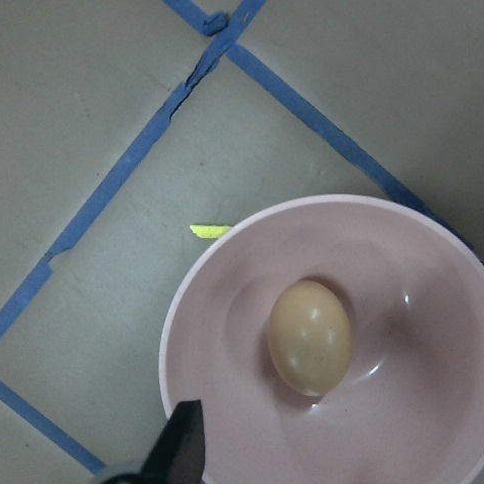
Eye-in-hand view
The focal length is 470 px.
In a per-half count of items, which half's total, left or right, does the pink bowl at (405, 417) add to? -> right
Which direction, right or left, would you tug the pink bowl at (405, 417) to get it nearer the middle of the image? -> left
